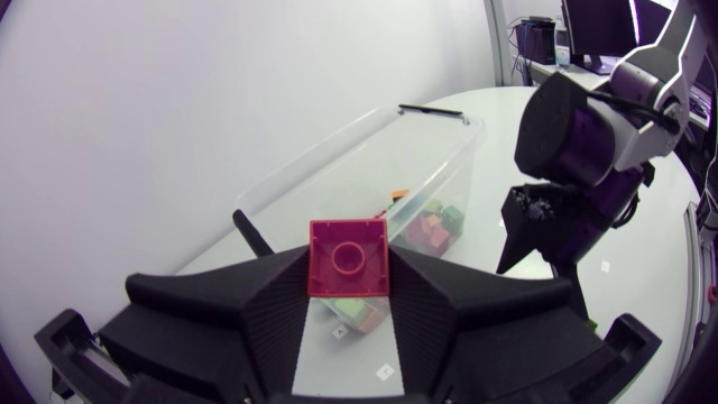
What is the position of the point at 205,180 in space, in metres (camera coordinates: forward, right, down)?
(0.494, -0.311, -0.006)

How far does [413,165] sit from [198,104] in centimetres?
43.5

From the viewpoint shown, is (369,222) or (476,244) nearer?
(369,222)

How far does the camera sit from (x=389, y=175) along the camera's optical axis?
0.431 metres

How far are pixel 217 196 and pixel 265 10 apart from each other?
0.436m

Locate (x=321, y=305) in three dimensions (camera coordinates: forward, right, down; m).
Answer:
(0.336, -0.039, 0.177)

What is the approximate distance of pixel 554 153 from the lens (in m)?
0.108

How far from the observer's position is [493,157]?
0.488 meters

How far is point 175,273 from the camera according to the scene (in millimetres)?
484

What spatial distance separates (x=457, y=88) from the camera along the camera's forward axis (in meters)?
0.990

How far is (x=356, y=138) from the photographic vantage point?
1.240 ft

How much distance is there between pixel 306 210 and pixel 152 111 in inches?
14.66

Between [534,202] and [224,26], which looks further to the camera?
[224,26]

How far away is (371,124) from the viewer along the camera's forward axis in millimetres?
389

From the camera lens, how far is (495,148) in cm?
51.2

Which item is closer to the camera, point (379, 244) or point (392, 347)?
point (379, 244)

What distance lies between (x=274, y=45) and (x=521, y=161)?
54.3 cm

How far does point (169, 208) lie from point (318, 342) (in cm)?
41.3

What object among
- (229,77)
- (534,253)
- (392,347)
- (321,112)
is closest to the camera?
(392,347)

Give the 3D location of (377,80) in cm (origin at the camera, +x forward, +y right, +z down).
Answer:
(71.7, 8.7, -30.8)

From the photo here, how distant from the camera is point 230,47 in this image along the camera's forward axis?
0.439m

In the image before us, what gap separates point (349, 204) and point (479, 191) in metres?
0.242

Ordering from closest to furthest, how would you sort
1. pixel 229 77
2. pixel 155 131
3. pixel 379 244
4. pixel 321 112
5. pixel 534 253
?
pixel 379 244 < pixel 534 253 < pixel 155 131 < pixel 229 77 < pixel 321 112
